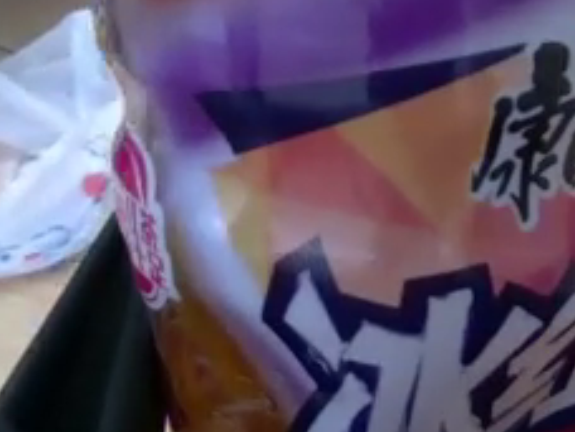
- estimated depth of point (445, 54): 6 centimeters
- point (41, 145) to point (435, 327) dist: 76 centimeters
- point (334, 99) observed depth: 6 centimeters
